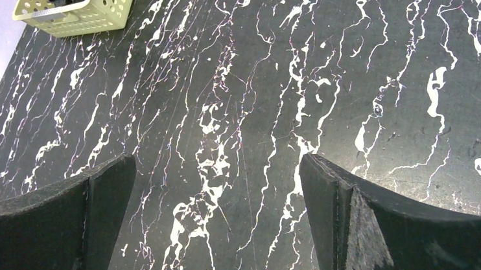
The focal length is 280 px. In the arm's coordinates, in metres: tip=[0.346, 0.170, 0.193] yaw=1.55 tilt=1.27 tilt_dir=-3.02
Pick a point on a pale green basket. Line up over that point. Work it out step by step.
Pale green basket: pixel (97, 15)
Where the gripper would land: (293, 194)
Gap right in the image ~ -0.284 m
Gap up in the image ~ 0.304 m
Image right, in the arm's axes = (cos(yaw), sin(yaw)) = (cos(1.55), sin(1.55)) = (0.021, 1.000)
Image up, in the arm's axes = (-sin(yaw), cos(yaw)) = (-1.000, 0.021)
Move = gap right * image right + gap up * image up = -0.284 * (0.021, 1.000) + 0.304 * (-1.000, 0.021) = (-0.310, -0.278) m
New position = tip + move = (0.346, 0.170) + (-0.310, -0.278) = (0.036, -0.108) m
Length of the move = sqrt((-0.310)**2 + (-0.278)**2) = 0.416 m
Lined up before the move (within 0.02 m)? 0.416 >= 0.02, so no
